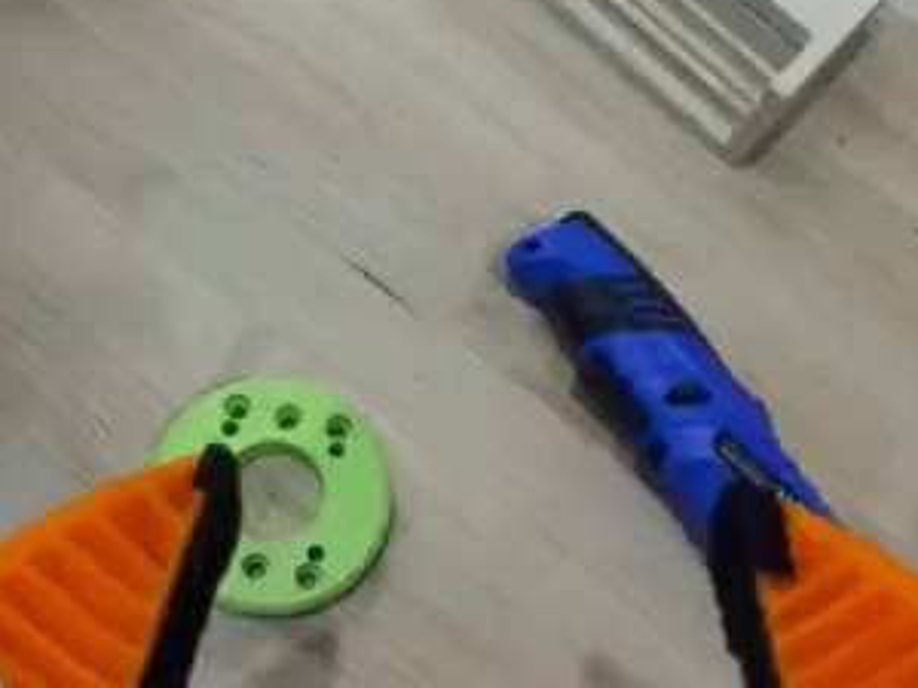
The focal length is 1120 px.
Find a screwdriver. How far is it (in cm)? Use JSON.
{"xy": [650, 392], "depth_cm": 42.2}
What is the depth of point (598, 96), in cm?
50.1
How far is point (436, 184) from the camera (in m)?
0.476
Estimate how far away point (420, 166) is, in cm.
47.8
